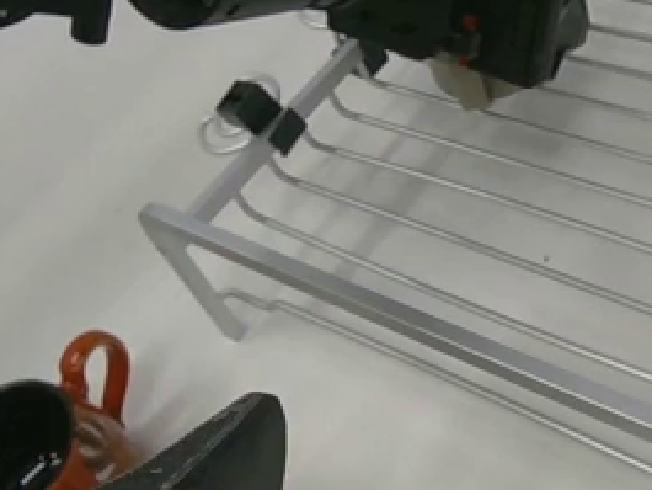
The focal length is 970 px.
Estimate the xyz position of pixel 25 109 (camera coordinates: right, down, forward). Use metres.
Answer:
(-0.194, -0.089, 0.683)

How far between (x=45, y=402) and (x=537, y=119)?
27.1 centimetres

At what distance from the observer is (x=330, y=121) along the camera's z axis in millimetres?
557

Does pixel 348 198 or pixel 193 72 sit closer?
pixel 348 198

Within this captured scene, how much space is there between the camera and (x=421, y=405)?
0.413 meters

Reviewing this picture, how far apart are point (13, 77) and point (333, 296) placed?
44.4cm

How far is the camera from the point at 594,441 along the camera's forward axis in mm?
367

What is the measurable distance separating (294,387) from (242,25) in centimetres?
29.7

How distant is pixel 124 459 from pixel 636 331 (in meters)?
0.222

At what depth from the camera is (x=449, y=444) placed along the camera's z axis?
395mm

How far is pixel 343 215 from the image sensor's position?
50.5cm

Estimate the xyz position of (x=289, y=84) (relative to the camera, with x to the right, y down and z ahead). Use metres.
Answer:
(-0.020, -0.095, 0.594)

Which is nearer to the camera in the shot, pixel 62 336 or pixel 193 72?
pixel 62 336

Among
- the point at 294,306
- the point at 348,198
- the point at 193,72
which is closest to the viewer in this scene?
the point at 294,306

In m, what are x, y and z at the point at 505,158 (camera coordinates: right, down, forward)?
(0.091, -0.044, 0.485)

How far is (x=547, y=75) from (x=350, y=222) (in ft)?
0.537

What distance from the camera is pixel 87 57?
2.289 feet

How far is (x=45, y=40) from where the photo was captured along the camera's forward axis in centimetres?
73.6

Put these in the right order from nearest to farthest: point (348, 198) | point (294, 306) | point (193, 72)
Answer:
point (294, 306)
point (348, 198)
point (193, 72)

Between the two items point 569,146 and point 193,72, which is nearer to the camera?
point 569,146

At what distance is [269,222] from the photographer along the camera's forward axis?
518 mm

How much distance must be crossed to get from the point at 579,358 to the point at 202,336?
190 mm

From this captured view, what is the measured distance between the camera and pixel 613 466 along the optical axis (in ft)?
1.178
